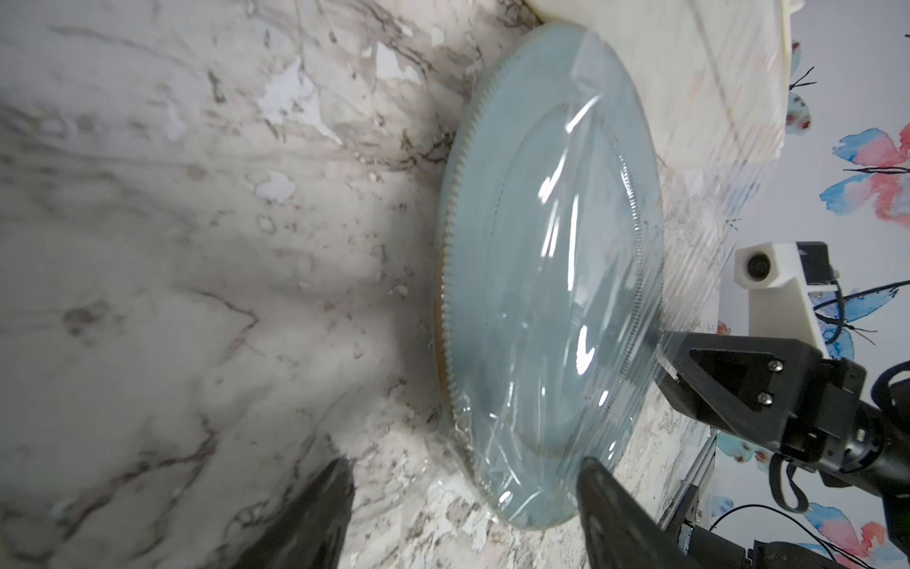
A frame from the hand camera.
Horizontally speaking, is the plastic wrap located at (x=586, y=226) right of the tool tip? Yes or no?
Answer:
yes
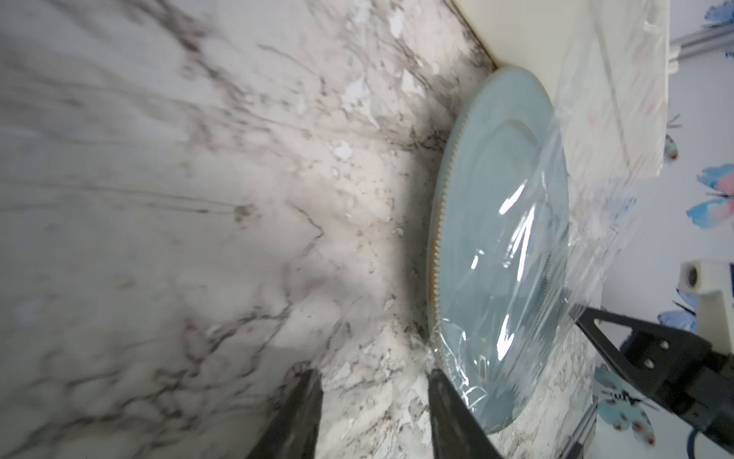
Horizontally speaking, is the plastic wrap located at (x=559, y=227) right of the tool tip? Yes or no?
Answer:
yes
